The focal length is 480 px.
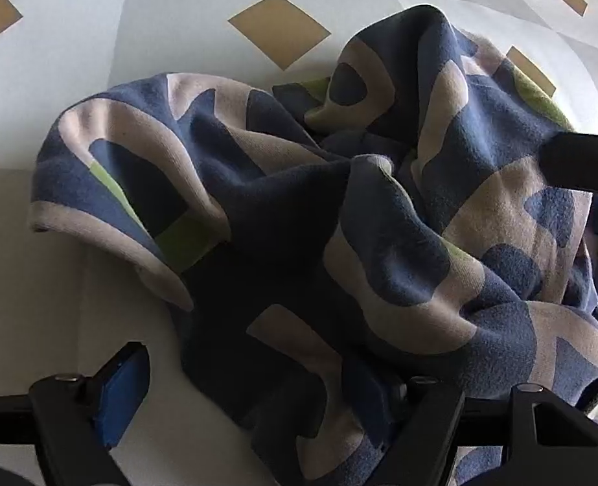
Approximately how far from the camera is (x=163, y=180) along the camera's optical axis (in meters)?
0.143

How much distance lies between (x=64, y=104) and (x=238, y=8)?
11.0 centimetres

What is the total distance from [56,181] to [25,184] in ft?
0.249

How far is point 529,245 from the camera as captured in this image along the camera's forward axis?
0.155 m

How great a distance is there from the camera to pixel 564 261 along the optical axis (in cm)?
15.8

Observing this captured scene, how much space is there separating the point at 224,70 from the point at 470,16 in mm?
202

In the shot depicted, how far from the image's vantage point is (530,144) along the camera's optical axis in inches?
6.48

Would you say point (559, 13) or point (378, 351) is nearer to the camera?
point (378, 351)

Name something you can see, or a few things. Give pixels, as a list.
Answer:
- crumpled garment [371,213]

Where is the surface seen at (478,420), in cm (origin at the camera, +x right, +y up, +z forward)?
(3.8, -3.7, 9.2)

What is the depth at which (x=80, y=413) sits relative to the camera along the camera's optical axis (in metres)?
0.082

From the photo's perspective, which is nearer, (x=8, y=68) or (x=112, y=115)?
(x=112, y=115)

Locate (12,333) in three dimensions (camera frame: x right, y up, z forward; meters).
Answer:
(-0.108, -0.035, 0.159)

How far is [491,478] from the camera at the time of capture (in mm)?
65

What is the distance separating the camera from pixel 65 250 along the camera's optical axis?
177 millimetres

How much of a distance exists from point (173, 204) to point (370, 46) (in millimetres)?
114

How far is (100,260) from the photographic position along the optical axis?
0.179 metres

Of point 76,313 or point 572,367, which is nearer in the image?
point 572,367
